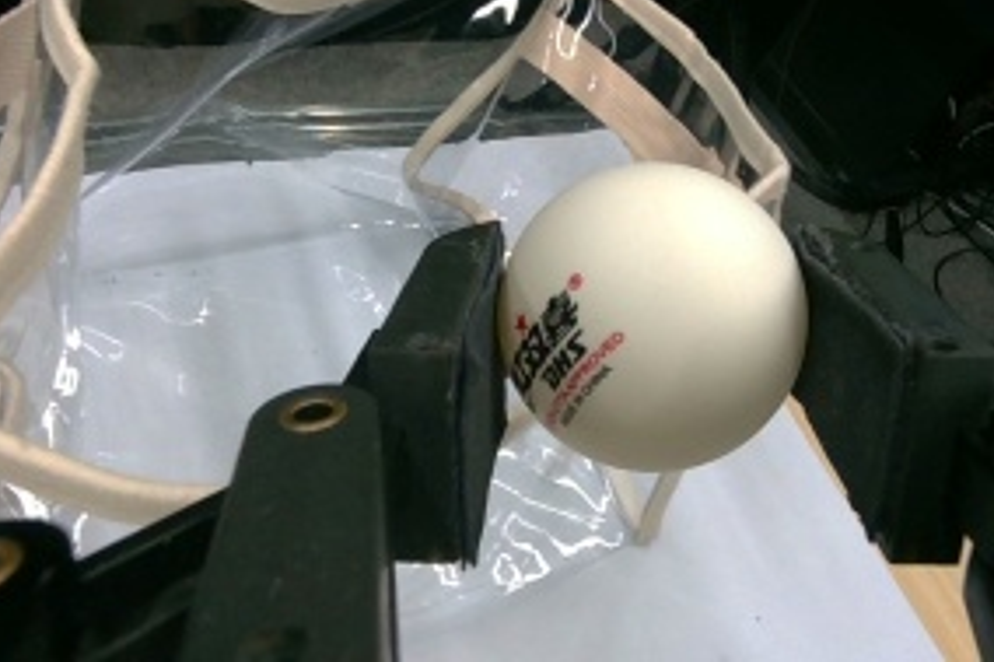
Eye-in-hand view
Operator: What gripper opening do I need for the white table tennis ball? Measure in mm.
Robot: about 36 mm
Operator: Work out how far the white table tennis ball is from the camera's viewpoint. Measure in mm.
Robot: about 83 mm
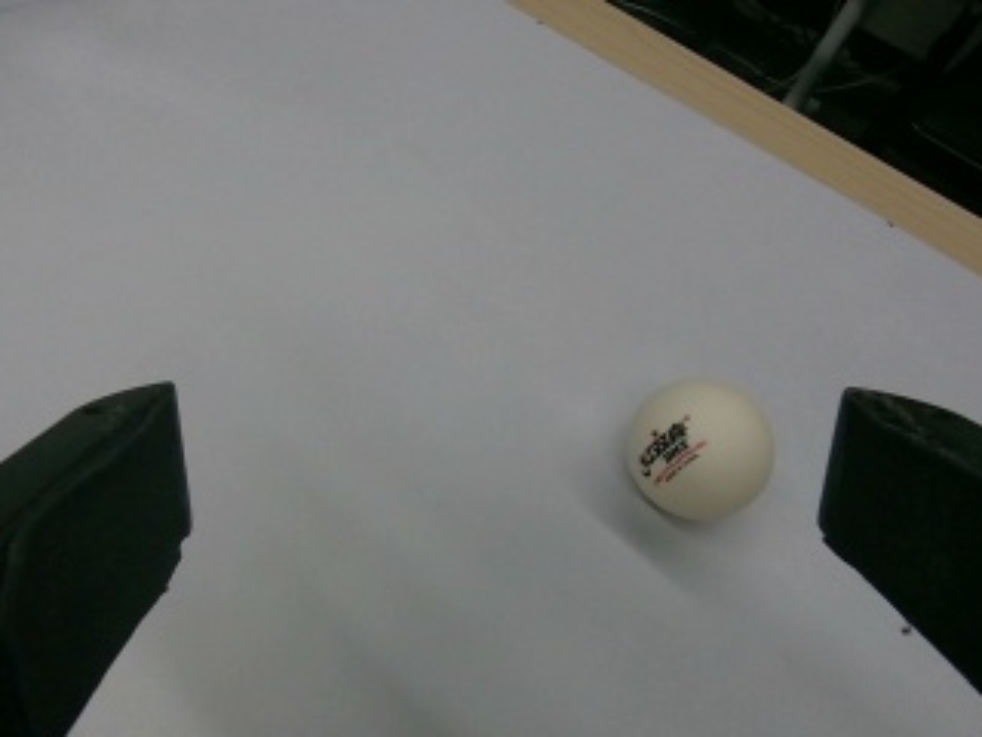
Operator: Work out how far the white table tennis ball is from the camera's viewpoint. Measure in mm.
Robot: about 174 mm
